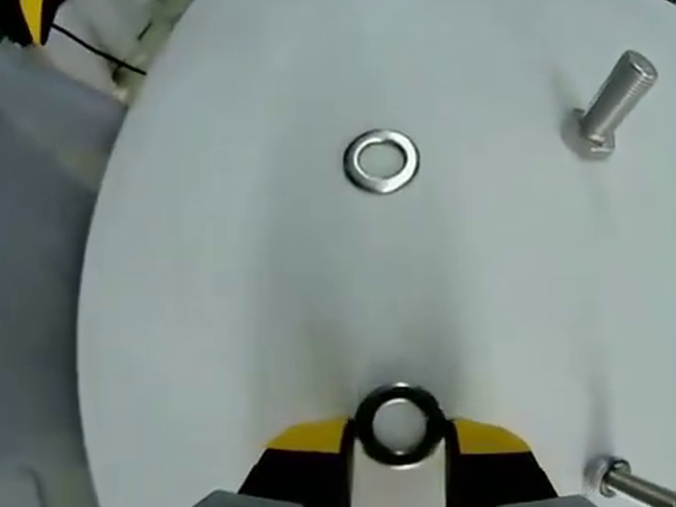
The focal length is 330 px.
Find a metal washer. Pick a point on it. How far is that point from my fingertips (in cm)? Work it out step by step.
Where the fingertips would meet: at (394, 429), depth: about 12.5 cm
Metal washer: at (378, 138), depth: about 15.0 cm
Ahead = object depth - fingertip depth = 15.0 - 12.5 = 2.5 cm
Right of the fingertips: about -0.7 cm
Down from the fingertips: about -12.9 cm
Straight-line distance = sqrt(ahead^2 + right^2 + down^2) = sqrt(2.5^2 + (-0.7)^2 + (-12.9)^2) = 13.2 cm
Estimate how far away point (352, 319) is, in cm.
13.1
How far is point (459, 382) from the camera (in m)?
0.124
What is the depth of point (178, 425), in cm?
12.0
